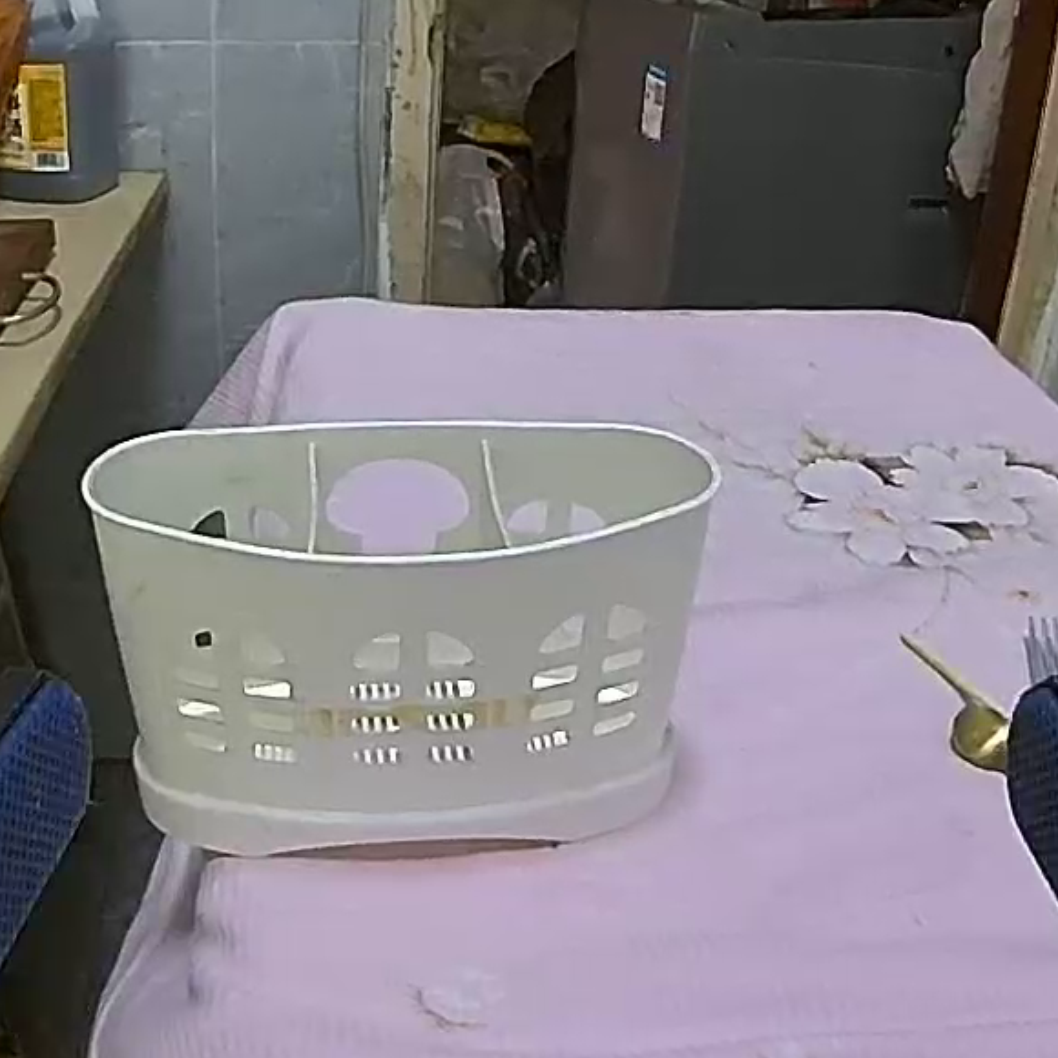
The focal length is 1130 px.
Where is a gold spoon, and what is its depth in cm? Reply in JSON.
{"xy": [978, 734], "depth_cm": 40.0}
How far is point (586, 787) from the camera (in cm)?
35.4
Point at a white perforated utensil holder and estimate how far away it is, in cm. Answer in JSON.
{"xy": [471, 668], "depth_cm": 31.7}
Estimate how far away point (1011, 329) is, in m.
1.25
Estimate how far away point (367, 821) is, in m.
0.34
